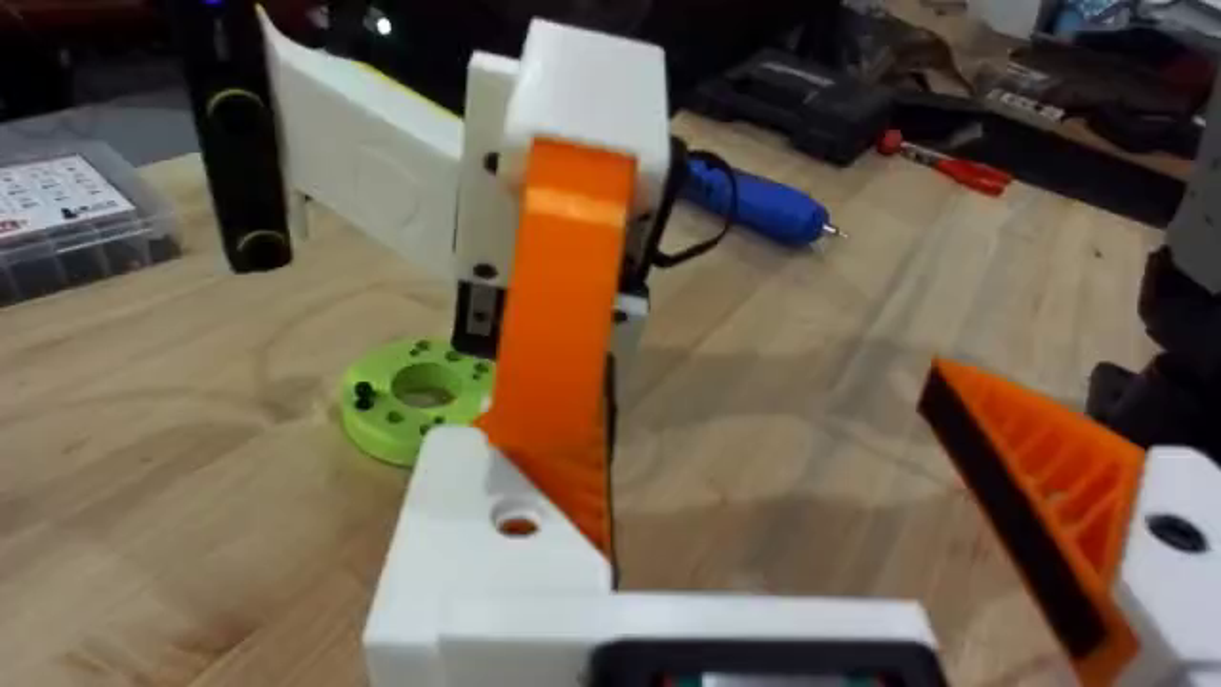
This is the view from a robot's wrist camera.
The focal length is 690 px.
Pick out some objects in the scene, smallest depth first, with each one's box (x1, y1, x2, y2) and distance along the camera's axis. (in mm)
- green round plastic disc: [340, 340, 494, 468], 394 mm
- clear plastic organizer box: [0, 141, 179, 307], 431 mm
- blue electric screwdriver: [681, 158, 845, 246], 607 mm

